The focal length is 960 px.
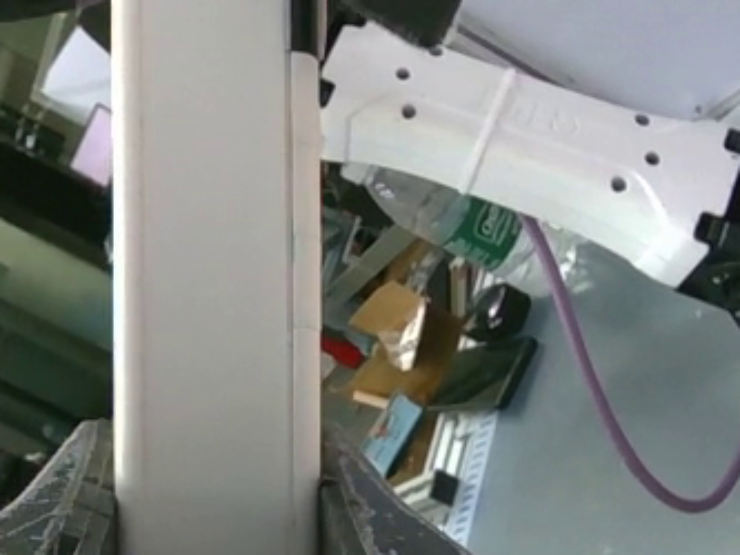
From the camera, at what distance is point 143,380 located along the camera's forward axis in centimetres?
11.1

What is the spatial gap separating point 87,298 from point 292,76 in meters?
4.850

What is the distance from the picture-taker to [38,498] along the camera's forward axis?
0.334 feet

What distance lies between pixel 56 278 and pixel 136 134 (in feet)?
15.921

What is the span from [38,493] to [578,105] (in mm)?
402

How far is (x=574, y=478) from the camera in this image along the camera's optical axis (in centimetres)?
75.2

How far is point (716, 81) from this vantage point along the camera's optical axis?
811mm

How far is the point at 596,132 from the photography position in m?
0.463

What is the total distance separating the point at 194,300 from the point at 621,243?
0.391m

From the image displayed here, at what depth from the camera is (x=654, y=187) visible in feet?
1.491

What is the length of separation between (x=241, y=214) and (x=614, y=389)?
0.683m

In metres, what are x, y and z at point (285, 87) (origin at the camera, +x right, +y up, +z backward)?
(-0.011, 0.023, -0.117)

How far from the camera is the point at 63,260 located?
4691 mm

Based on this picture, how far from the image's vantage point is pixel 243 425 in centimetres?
11.3

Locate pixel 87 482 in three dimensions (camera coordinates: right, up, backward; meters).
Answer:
(-0.033, -0.024, -0.109)

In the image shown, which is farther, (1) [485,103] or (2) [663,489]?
(2) [663,489]

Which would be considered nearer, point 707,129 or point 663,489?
point 707,129

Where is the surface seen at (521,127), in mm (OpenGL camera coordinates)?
(68, 69, -462)

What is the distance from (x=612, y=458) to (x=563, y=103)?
338 millimetres

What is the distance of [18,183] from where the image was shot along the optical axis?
15.151 feet
